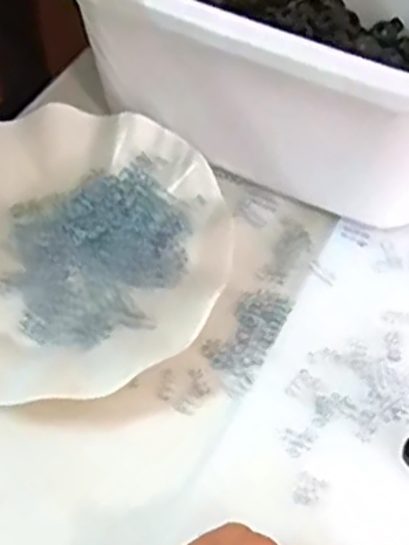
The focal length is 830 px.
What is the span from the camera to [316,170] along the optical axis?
1.546ft

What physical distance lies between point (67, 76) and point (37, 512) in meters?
0.30

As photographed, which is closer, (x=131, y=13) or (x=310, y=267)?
(x=131, y=13)

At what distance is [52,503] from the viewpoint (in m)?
0.39

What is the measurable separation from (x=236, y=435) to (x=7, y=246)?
16.6 cm

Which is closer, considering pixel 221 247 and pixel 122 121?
pixel 221 247

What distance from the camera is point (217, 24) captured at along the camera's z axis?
15.83 inches

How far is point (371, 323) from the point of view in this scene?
0.43m

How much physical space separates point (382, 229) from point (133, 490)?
0.20 metres

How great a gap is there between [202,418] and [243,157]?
0.16m

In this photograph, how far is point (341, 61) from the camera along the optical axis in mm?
383

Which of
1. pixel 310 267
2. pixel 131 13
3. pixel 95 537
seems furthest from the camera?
pixel 310 267

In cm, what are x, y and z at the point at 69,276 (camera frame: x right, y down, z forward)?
(-7.1, 0.3, 44.7)

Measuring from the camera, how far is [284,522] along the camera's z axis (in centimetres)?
37.2

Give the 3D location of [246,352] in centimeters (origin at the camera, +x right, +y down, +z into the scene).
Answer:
(2.2, 4.2, 43.4)

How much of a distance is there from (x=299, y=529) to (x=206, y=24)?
0.24 meters

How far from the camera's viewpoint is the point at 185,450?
0.40 metres

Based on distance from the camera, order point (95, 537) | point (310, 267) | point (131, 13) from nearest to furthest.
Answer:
point (95, 537) → point (131, 13) → point (310, 267)

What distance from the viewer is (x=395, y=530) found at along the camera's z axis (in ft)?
1.20

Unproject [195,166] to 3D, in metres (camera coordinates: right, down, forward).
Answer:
(-0.005, -0.058, 0.476)

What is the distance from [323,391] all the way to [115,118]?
204 mm

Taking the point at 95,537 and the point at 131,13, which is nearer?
the point at 95,537

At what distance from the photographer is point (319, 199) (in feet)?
1.59
